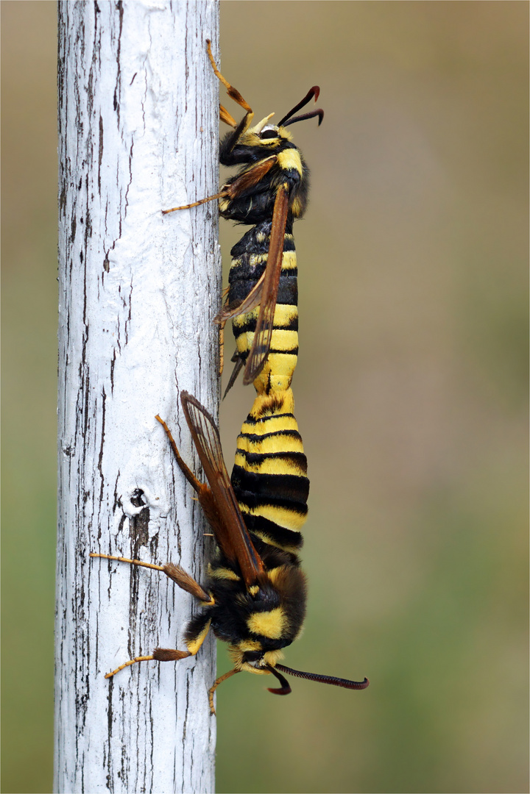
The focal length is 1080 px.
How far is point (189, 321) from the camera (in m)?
0.080
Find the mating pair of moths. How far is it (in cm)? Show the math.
Pixel: (267, 433)
Opposite edges: (210, 51), (210, 704)
Apparent span = 704 - 51 = 653 px
True span ≈ 5.5 cm
Depth = focal length * true span / apparent span = 1080 * 5.5 / 653 = 9.1 cm
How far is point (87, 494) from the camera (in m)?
0.079
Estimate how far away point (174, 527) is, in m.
0.081
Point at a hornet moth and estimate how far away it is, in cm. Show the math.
Pixel: (267, 239)
Opposite edges: (207, 41), (265, 389)
Apparent span = sqrt((265 - 207)^2 + (389 - 41)^2) = 353 px
True span ≈ 3.1 cm
Depth = focal length * true span / apparent span = 1080 * 3.1 / 353 = 9.5 cm
